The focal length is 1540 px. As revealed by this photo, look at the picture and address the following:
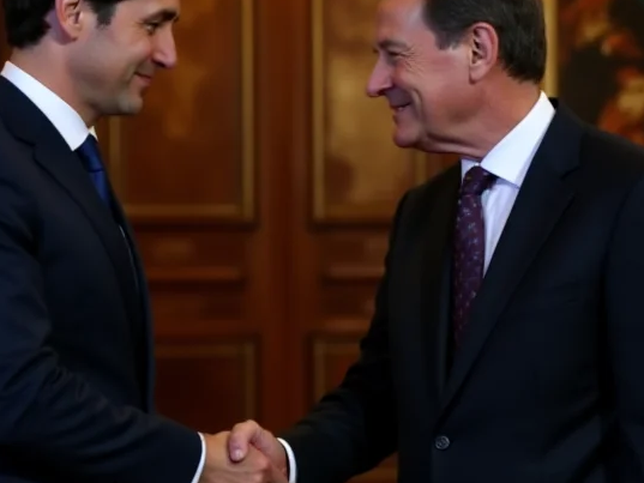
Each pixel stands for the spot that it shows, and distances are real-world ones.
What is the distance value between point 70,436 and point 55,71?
640mm

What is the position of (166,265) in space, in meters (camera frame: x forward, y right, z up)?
(6.57, -0.67, -0.10)

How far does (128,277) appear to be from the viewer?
2.56m

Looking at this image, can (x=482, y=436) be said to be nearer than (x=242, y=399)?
Yes

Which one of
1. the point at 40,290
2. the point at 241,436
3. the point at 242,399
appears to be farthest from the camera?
the point at 242,399

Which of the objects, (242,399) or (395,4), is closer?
(395,4)

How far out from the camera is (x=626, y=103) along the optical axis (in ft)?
22.5

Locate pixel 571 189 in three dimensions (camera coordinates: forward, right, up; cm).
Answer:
(253, 41, 8)

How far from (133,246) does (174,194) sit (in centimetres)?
390

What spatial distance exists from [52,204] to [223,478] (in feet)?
2.21

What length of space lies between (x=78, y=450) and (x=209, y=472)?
0.45 meters

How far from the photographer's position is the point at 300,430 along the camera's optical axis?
10.1 feet

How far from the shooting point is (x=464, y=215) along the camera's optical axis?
268 centimetres

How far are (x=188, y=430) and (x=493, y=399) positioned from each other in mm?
511

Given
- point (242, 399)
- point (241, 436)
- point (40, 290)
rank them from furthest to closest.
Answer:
point (242, 399) > point (241, 436) > point (40, 290)

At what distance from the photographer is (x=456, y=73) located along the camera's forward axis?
2.70 m

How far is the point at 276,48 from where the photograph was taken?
21.6ft

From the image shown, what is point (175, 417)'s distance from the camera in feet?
21.5

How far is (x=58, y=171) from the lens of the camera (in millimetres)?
2509

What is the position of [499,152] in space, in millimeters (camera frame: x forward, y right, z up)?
(2666, 306, 153)

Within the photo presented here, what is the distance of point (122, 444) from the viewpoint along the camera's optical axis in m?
2.42

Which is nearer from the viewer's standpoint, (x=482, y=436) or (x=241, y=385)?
(x=482, y=436)

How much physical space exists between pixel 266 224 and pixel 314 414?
355 centimetres
